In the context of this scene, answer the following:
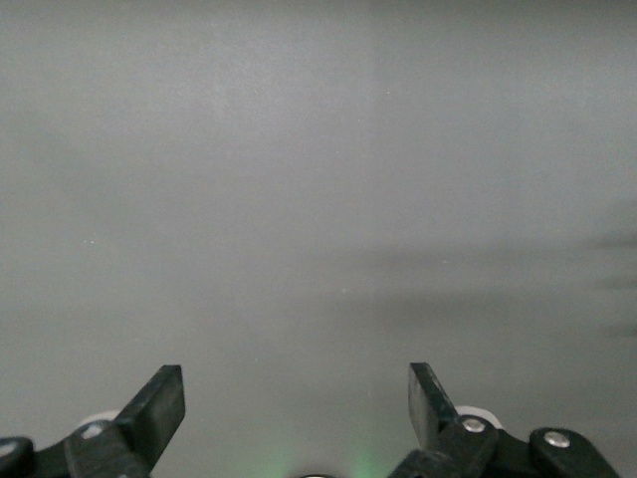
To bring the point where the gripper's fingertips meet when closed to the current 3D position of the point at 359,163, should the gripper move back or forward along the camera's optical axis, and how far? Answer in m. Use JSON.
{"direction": "forward", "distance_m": 0.384}

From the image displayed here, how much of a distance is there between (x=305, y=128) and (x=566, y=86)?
1.183 ft

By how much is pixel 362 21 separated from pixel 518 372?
22.74 inches

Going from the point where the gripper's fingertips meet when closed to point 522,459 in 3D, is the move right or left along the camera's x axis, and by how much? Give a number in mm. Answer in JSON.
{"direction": "right", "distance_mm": 62}

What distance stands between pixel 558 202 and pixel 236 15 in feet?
1.706

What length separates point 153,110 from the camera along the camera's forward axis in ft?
1.761

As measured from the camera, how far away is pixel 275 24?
50.9 cm

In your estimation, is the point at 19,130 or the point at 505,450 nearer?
the point at 505,450

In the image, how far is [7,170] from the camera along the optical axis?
56.0 cm

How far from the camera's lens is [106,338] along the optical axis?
61.8 cm

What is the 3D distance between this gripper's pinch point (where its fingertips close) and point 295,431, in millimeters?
552

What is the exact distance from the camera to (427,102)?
0.527 metres

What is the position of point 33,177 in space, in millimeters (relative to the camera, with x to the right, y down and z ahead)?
(-423, -96, 561)

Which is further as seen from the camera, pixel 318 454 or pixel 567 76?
pixel 318 454

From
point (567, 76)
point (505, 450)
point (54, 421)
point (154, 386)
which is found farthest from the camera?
point (54, 421)

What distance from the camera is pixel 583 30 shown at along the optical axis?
1.651 ft

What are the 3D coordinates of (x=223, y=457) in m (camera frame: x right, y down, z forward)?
(-0.171, 0.373, 0.666)

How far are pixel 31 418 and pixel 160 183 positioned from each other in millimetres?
477

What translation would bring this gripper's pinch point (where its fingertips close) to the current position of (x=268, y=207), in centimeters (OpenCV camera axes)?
(-6.8, -11.4, 40.0)

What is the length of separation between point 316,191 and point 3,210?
47.0 cm

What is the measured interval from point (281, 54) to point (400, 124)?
0.188 m

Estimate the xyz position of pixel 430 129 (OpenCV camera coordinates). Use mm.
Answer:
(151, -158, 535)

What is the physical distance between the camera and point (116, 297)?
602 mm

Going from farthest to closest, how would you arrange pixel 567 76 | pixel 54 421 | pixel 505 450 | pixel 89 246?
pixel 54 421
pixel 89 246
pixel 567 76
pixel 505 450

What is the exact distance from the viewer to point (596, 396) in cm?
62.4

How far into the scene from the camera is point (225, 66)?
522 millimetres

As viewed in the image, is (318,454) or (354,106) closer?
(354,106)
